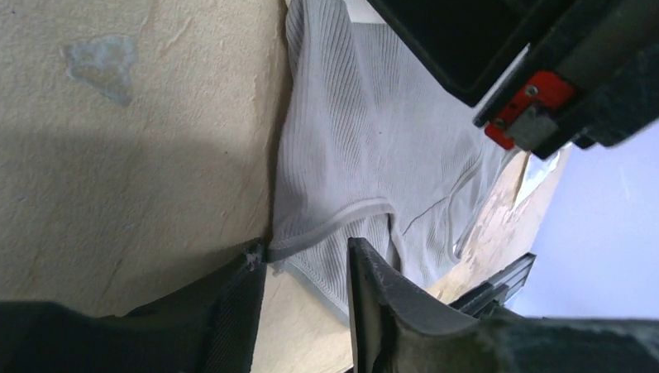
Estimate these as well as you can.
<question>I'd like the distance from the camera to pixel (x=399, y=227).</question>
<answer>0.227 m</answer>
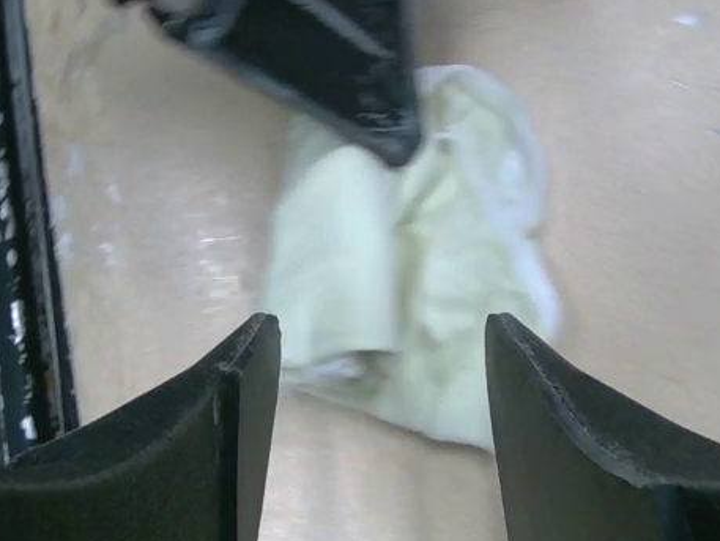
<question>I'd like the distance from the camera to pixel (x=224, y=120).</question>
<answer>0.237 m</answer>
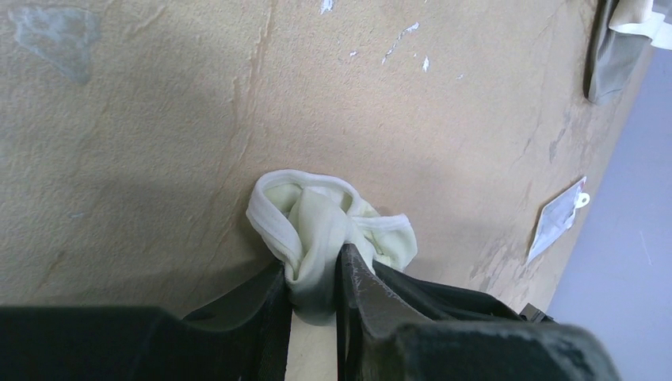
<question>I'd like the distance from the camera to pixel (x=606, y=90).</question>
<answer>0.390 m</answer>
